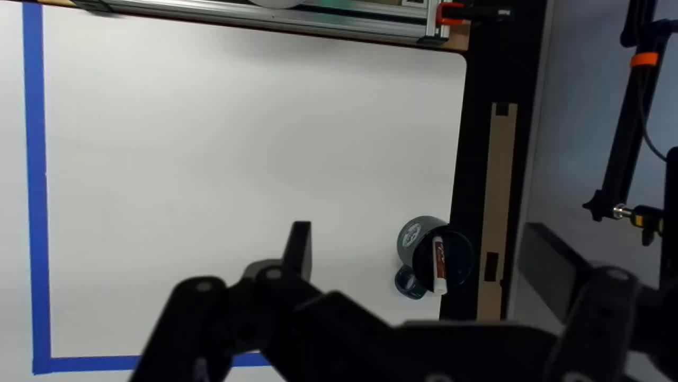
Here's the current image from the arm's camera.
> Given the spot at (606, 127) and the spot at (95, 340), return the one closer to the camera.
the spot at (95, 340)
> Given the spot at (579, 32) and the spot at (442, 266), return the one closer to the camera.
the spot at (442, 266)
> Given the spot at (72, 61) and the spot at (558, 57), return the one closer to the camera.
the spot at (72, 61)
